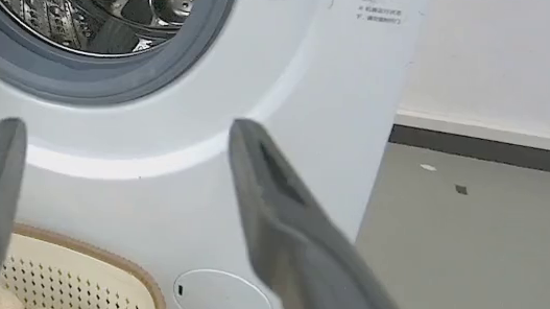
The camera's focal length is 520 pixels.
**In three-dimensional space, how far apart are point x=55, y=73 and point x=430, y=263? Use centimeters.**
62.2 centimeters or so.

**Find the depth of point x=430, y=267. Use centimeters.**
It's 85.4 centimeters away.

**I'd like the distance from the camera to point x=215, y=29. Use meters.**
Depth: 0.432 meters.

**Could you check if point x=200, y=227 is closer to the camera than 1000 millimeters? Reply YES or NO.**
YES

